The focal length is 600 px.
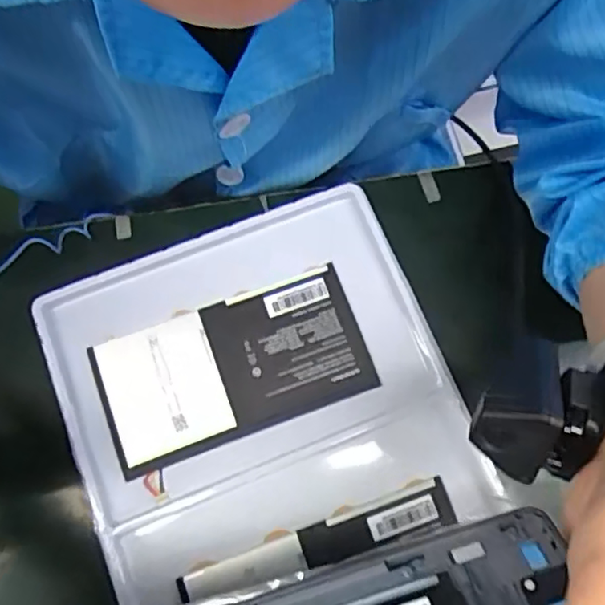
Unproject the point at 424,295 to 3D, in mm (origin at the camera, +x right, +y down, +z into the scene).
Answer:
(86, -5, 424)

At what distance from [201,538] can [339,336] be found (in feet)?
0.505

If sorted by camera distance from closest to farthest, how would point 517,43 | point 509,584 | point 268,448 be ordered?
point 509,584
point 517,43
point 268,448

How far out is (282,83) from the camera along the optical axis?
27.8 centimetres

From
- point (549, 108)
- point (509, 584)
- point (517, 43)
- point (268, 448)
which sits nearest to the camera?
point (509, 584)

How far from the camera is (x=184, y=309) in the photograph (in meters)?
0.409

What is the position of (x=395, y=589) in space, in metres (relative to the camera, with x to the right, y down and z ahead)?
(0.034, 0.104, 0.220)

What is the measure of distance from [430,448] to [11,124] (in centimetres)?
31.5

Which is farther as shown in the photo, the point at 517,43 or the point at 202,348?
the point at 202,348

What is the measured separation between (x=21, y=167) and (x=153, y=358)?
14.1cm

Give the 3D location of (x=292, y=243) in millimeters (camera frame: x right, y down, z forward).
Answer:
(-7, -41, 425)

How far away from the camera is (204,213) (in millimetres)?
450

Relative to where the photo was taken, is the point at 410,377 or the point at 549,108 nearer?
the point at 549,108

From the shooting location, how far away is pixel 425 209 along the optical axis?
17.41 inches

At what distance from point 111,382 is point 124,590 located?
12.6cm

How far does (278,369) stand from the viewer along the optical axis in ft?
1.315

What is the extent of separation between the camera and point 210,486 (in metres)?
0.381

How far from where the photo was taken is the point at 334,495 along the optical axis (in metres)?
0.383

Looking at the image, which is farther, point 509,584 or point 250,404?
point 250,404

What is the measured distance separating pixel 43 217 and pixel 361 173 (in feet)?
0.929

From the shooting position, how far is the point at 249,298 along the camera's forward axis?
417 millimetres

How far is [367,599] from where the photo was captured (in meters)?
0.220

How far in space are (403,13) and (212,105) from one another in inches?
4.06
